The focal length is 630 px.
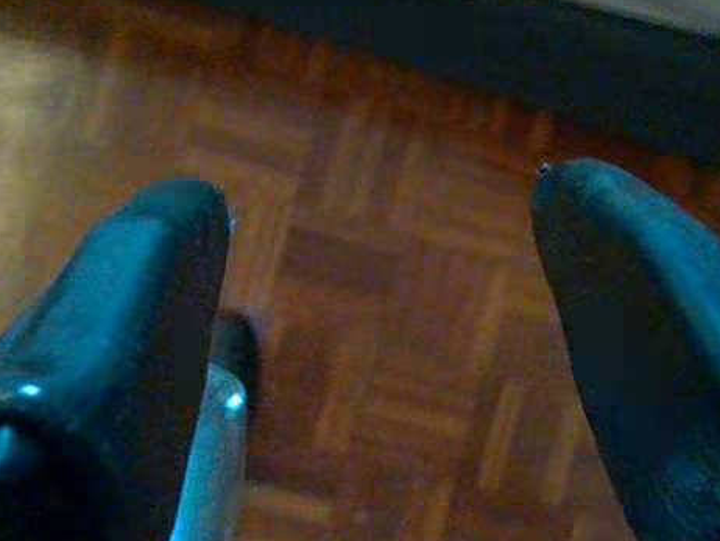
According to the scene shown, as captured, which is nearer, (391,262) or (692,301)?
(692,301)

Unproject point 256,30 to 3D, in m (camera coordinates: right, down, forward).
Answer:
(-0.111, -0.255, 0.666)

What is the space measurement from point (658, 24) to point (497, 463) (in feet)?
1.56

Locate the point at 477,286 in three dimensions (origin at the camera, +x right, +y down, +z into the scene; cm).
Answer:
(13.1, 1.7, 70.0)

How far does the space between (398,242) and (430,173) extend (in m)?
0.08

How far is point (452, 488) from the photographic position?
704mm

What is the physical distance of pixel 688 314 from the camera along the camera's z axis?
0.06m

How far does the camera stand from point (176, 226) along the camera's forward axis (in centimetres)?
7.3

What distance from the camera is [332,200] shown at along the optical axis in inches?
26.84

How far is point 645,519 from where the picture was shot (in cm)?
6.8

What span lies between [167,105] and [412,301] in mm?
333

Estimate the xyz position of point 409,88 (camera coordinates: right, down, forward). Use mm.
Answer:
(53, -199, 683)

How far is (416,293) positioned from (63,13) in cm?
47.0

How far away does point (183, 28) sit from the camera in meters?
0.66

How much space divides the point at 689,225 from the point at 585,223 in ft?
0.05

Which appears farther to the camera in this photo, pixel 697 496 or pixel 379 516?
pixel 379 516

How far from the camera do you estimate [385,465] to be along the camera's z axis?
697 millimetres

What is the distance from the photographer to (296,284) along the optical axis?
0.68m

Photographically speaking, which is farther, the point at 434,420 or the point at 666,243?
the point at 434,420

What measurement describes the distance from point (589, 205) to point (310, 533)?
0.69 metres

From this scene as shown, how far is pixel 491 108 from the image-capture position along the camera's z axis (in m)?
0.69
